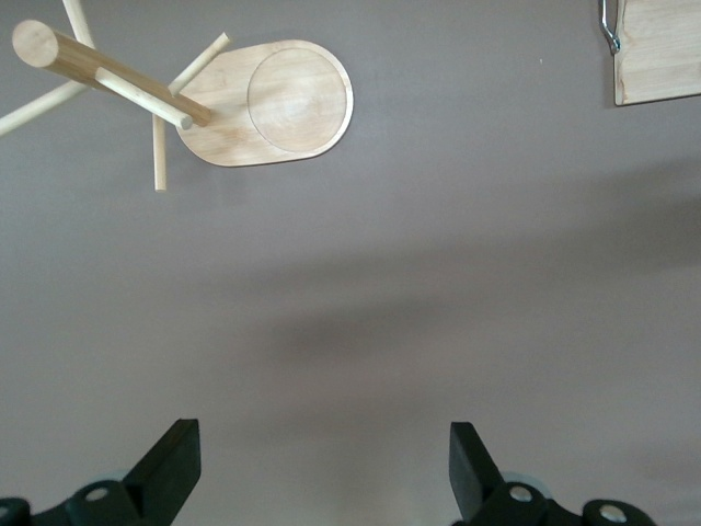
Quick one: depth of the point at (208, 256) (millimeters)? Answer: 557 millimeters
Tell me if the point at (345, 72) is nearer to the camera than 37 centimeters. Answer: no
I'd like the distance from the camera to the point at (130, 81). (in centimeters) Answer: 31.2 centimeters
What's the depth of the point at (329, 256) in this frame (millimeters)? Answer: 561 millimeters
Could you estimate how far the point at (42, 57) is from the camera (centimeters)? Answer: 24.1 centimeters
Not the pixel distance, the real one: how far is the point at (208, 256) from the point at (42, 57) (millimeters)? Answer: 334 millimeters
